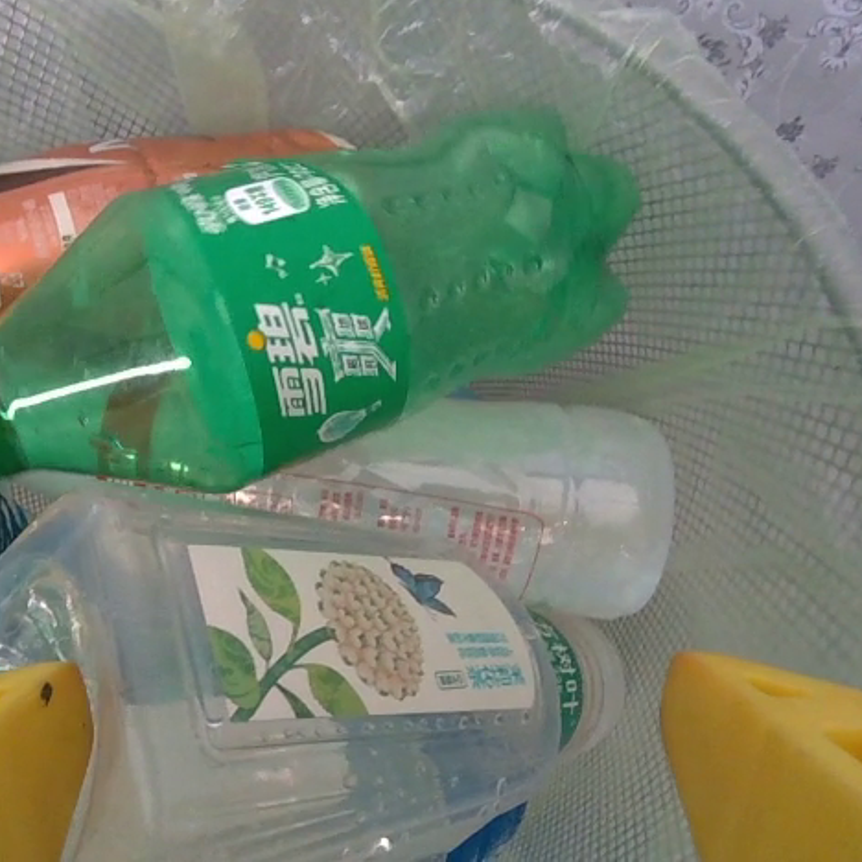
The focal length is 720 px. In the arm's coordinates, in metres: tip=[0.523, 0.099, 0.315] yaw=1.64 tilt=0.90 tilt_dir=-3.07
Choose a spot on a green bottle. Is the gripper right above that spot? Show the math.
Green bottle: at (253, 314)
Spot straight below the gripper: (377, 703)
Error right in the image ≈ -0.018 m
Error up in the image ≈ 0.057 m
Image right, in the arm's axes = (cos(yaw), sin(yaw)) = (cos(1.64), sin(1.64)) = (-0.069, 0.998)
Image up, in the arm's axes = (-sin(yaw), cos(yaw)) = (-0.998, -0.069)
Move = error right * image right + error up * image up = -0.018 * (-0.069, 0.998) + 0.057 * (-0.998, -0.069) = (-0.056, -0.022) m
Target = tip + move = (0.523, 0.099) + (-0.056, -0.022) = (0.467, 0.077) m
Length of the move = sqrt((-0.056)^2 + (-0.022)^2) = 0.060 m
Lined up (within 0.02 m)? 0.060 >= 0.02, so no
